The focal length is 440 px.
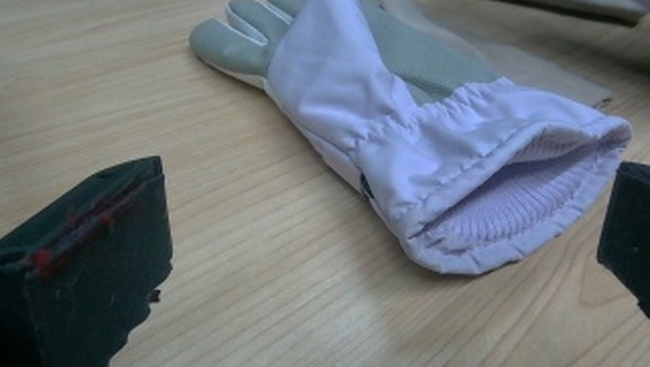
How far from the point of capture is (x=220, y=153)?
0.211 m

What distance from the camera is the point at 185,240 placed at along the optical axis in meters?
0.170

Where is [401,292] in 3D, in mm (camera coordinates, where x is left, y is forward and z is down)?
(-26, 152, 38)

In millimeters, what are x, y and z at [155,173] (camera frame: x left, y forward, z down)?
(30, 78, -2)

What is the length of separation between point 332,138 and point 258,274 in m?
0.063

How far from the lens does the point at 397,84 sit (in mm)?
184

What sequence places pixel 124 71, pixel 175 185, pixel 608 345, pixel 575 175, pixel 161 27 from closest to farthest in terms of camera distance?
pixel 608 345, pixel 575 175, pixel 175 185, pixel 124 71, pixel 161 27

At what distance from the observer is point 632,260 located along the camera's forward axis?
8.0 centimetres

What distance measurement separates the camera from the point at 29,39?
31.0cm

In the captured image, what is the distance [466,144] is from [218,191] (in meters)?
0.104

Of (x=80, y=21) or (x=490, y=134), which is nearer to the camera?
(x=490, y=134)

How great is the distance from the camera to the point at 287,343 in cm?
13.9

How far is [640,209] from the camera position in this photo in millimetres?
77

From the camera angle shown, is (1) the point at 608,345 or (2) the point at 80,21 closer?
(1) the point at 608,345

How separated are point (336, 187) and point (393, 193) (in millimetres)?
52

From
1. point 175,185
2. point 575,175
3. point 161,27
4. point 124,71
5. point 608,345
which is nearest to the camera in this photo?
point 608,345

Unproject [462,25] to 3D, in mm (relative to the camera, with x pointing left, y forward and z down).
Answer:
(-108, 335, -124)

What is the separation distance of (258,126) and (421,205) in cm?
11.8

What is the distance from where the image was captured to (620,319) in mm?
143

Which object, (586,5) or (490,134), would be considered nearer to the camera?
(490,134)

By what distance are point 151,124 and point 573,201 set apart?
7.94 inches

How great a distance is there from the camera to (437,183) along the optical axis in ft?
0.469

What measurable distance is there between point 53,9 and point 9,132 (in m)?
0.187
